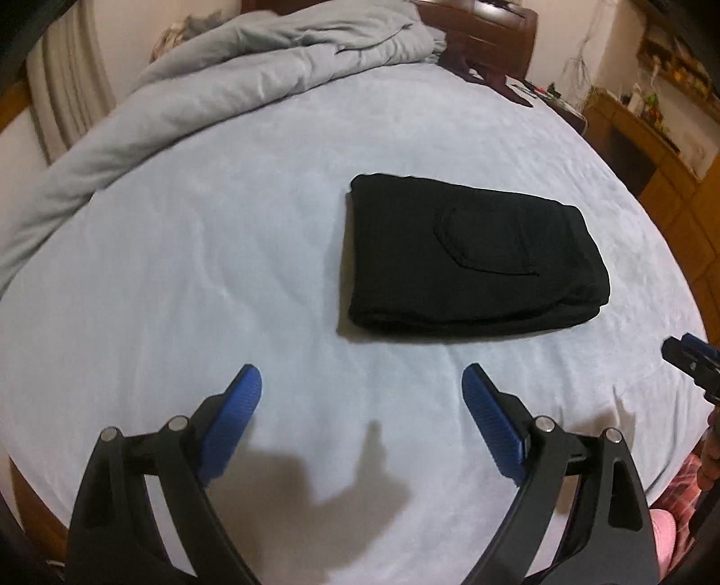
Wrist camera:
**Distance of the surface at (443, 321) from the lens, in centimetres? Round it. Leave out the unit.**
23

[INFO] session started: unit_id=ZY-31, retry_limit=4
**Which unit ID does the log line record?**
The log line records the unit ID ZY-31.

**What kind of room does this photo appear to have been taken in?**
It appears to have been taken in a bedroom.

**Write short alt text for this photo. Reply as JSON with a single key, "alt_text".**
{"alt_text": "Gripper jaws with blue pads in front of a folded black garment on a bed"}

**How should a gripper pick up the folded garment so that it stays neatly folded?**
Grip all layers together, lift gently

